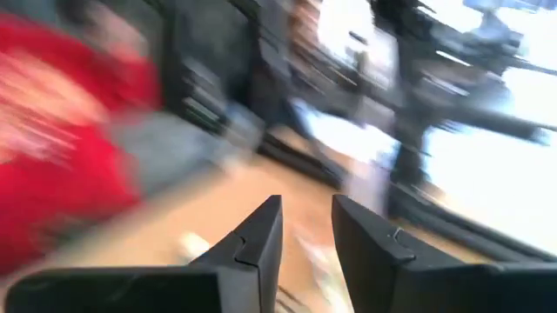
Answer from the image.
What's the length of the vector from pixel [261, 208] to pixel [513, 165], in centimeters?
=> 94.6 cm
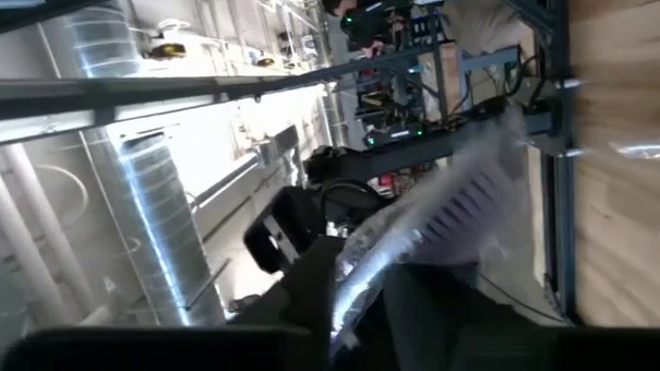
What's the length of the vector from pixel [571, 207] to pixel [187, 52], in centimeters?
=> 369.5 cm
